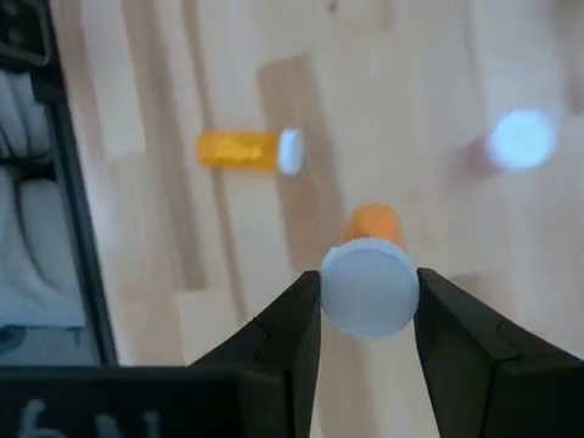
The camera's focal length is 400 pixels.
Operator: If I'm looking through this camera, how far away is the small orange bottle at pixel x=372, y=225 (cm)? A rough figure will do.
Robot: ~14 cm
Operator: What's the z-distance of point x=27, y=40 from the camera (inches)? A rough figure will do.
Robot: ~11 in
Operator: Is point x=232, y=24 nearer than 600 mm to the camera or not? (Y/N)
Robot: Y
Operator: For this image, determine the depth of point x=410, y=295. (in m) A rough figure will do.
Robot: ~0.10 m
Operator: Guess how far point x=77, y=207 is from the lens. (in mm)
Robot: ~297 mm
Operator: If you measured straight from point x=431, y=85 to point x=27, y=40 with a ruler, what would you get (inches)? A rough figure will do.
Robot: ~10 in
